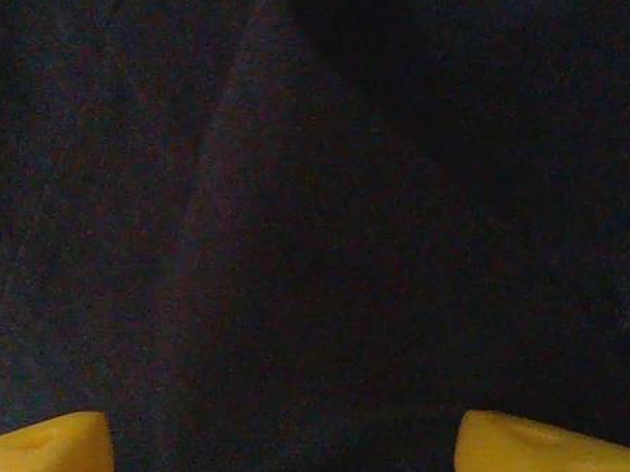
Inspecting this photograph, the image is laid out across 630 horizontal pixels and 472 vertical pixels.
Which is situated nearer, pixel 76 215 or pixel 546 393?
pixel 546 393

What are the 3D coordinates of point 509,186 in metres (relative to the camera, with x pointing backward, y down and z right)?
(-0.079, -0.007, 0.027)

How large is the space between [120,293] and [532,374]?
0.076m

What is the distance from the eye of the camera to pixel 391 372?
9.1 cm

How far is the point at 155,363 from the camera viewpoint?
0.106m

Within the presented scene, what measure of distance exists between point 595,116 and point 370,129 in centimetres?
2.9

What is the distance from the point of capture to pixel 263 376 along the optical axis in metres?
0.095

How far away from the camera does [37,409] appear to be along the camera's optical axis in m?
0.125

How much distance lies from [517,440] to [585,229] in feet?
0.101

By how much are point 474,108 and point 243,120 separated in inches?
1.36

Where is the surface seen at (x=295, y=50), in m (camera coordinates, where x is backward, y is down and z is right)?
(-0.081, -0.027, -0.003)

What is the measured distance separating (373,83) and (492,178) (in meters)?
0.022

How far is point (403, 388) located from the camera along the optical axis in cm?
9.1

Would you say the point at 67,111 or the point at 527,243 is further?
the point at 67,111

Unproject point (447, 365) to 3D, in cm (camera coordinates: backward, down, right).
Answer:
(-8.8, 2.0, 2.1)

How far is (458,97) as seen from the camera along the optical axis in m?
0.078

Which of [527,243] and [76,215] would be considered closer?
[527,243]

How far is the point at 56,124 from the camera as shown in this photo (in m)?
0.105

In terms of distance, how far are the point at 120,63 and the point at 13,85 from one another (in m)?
0.027

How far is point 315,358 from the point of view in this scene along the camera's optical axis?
9.3 cm

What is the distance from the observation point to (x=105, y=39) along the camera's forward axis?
3.77 inches
